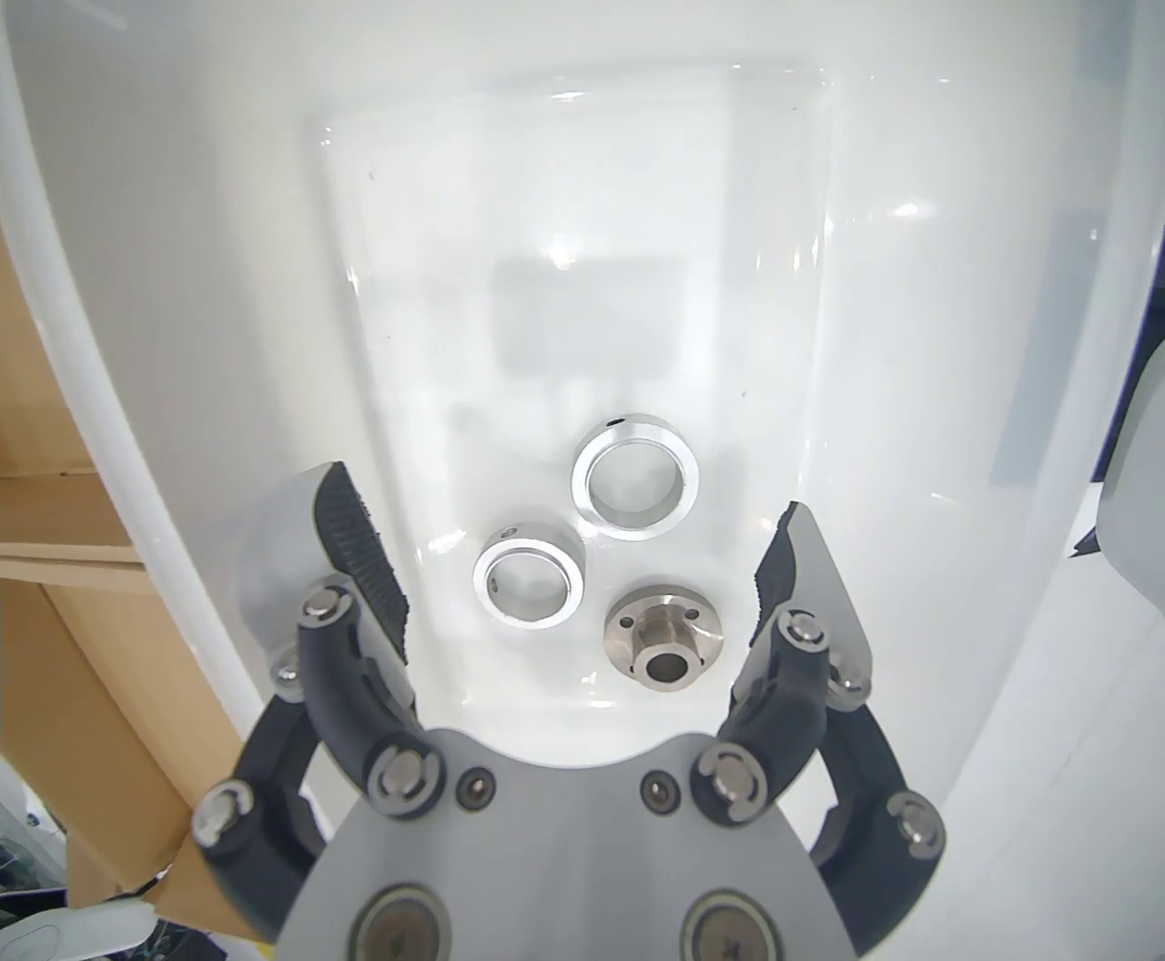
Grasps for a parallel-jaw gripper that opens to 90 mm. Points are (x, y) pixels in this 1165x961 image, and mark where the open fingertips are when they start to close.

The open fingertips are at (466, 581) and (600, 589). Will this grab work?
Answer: Yes

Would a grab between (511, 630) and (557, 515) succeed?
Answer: Yes

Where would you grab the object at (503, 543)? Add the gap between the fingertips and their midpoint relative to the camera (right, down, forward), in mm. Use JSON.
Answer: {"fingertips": [[455, 558], [603, 592]], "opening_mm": 71, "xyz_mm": [-18, 41, 202]}

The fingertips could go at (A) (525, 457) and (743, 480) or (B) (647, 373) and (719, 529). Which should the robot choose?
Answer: A

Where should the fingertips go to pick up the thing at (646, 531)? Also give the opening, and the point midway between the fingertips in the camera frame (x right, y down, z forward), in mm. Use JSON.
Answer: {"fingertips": [[548, 497], [722, 461]], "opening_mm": 73, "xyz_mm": [27, -3, 180]}

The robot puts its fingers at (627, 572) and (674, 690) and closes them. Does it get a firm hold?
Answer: Yes

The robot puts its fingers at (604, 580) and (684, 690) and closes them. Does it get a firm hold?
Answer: Yes

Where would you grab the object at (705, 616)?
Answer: [[582, 645], [745, 621]]

